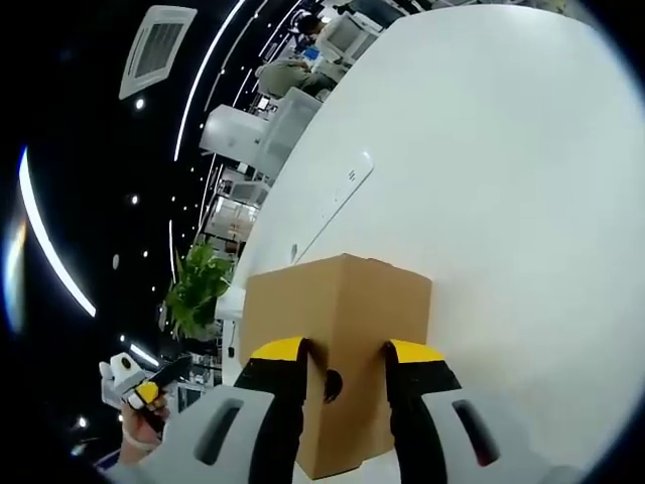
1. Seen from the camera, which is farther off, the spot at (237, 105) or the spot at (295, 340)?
The spot at (237, 105) is more distant.
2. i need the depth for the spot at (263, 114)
Looks like 475.5 cm.
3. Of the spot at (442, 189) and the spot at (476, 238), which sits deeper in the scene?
The spot at (442, 189) is more distant.
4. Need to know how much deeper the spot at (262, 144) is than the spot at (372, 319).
Roughly 75.5 cm.
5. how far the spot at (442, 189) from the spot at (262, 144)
I'd say 92.3 cm.
